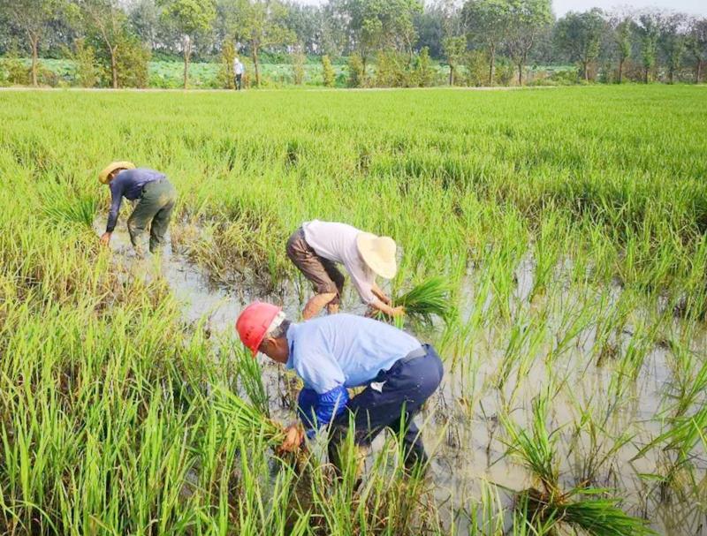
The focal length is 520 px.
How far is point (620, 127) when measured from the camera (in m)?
8.48

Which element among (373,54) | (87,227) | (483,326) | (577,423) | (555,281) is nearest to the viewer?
(577,423)

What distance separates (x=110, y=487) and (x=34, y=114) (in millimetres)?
10509

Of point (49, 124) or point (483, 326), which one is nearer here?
point (483, 326)

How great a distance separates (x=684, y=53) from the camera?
42656 mm

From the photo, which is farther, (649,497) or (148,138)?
(148,138)

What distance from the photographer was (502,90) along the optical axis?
2583 centimetres

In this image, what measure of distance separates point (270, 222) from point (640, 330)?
107 inches

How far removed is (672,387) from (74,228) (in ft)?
12.6

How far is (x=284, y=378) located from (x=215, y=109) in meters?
10.6

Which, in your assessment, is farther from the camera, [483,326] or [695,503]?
[483,326]

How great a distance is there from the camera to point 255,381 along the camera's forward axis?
78.0 inches

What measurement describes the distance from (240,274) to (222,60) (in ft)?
82.8

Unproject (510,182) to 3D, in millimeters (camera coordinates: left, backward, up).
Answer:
(-1506, -4965, 823)

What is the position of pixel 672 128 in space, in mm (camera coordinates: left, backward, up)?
(-5105, -8266, 2231)

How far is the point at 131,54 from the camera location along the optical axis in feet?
77.4

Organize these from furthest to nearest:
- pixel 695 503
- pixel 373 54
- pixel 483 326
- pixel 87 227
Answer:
1. pixel 373 54
2. pixel 87 227
3. pixel 483 326
4. pixel 695 503

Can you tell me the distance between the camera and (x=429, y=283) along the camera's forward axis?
9.05 feet

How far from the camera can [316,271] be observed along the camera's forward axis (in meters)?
2.88

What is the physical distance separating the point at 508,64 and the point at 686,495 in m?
45.5

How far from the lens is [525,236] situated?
3686 millimetres

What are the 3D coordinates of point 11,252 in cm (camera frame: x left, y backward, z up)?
(209, -317, 9)

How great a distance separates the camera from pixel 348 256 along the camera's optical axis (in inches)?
104
